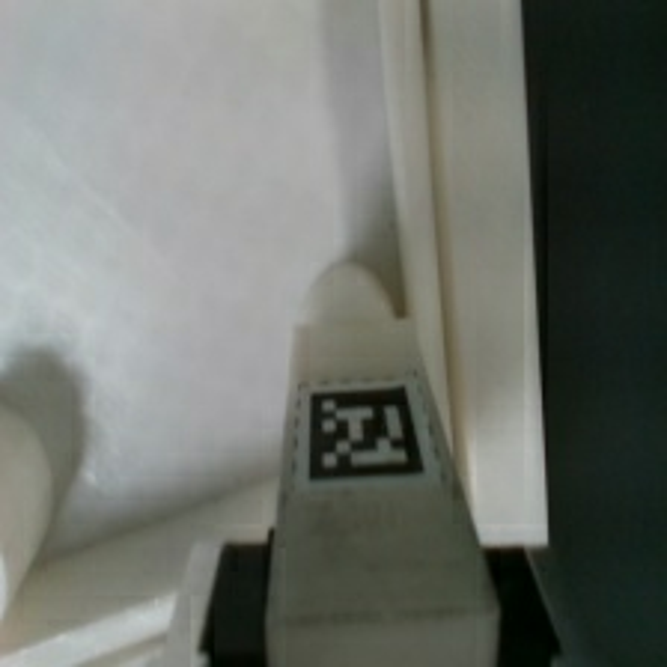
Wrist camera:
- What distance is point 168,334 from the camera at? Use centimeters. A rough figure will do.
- Approximately 14 centimeters.
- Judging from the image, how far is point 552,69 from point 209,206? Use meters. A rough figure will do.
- I get 0.10 meters.
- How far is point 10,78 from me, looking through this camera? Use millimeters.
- Its depth is about 129 millimeters.
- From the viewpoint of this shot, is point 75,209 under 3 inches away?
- Nope
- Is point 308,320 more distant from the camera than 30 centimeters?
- Nope
